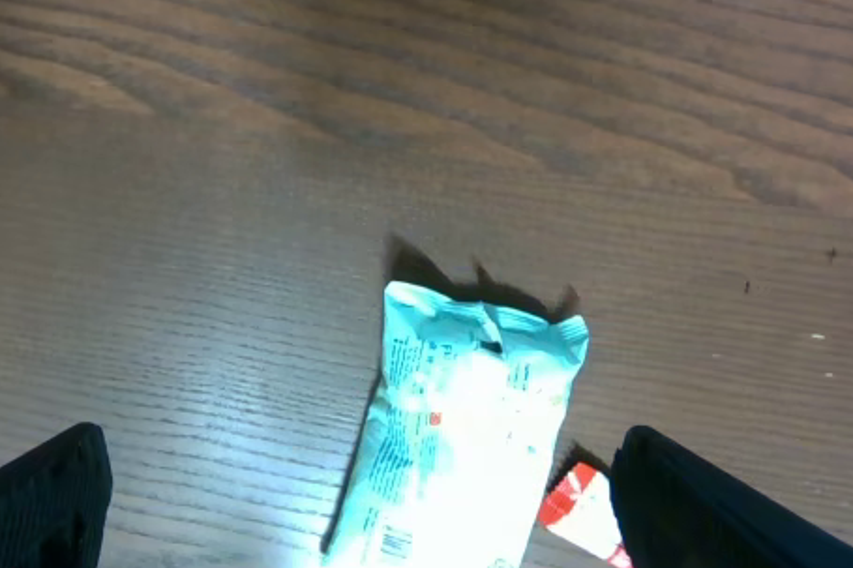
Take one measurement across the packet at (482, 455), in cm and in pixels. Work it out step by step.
Actual size ≈ 7.4 cm
Opposite edges: (365, 428), (547, 470)
Size in the image = √((547 − 365)² + (470 − 428)²) = 187 px
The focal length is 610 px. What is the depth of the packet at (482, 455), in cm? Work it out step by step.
Distance from the camera = focal length × actual size / size in the image = 610 × 7.4 / 187 = 24.1 cm
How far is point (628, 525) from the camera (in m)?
0.09
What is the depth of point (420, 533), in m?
0.24
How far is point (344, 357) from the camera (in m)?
0.26
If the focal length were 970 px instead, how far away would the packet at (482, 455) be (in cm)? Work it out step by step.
Distance from the camera = focal length × actual size / size in the image = 970 × 7.4 / 187 = 38.4 cm
